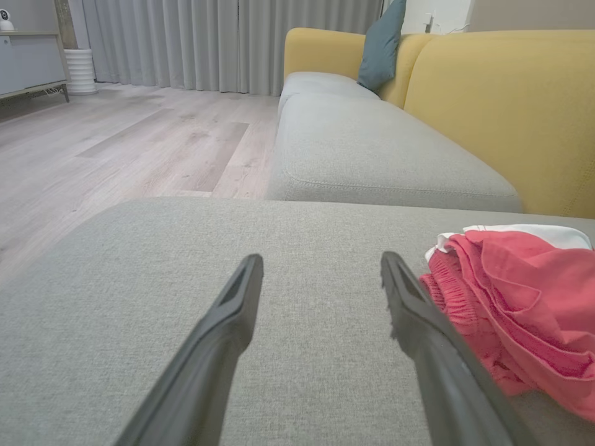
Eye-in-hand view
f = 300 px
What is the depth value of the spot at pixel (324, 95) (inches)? 55.7 in
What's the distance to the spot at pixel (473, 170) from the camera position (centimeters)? 66.8 cm
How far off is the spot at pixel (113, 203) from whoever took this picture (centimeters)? 116.4 cm
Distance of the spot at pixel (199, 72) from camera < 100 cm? no
